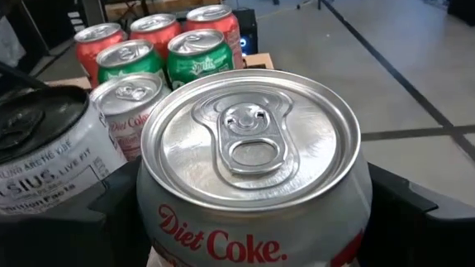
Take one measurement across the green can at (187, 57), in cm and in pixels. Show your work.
Real size: about 5.9 cm
Edges: (166, 65), (227, 44)
Size in pixels = sqrt((227 - 166)^2 + (65 - 44)^2) = 65 px
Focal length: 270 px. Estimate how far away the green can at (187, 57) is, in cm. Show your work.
Depth = focal length * real size / size in pixels = 270 * 5.9 / 65 = 24.5 cm
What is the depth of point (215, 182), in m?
0.062
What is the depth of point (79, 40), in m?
0.307
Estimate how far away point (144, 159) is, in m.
0.069
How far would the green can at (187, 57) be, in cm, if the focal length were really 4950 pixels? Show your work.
Depth = focal length * real size / size in pixels = 4950 * 5.9 / 65 = 449.3 cm
